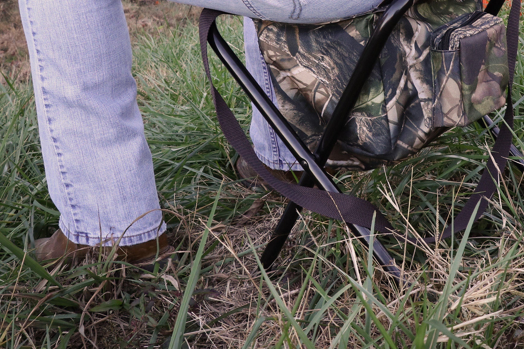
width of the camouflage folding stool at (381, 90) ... 1.0 feet
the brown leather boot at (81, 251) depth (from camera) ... 4.5 feet
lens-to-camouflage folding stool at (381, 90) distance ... 4.1 feet
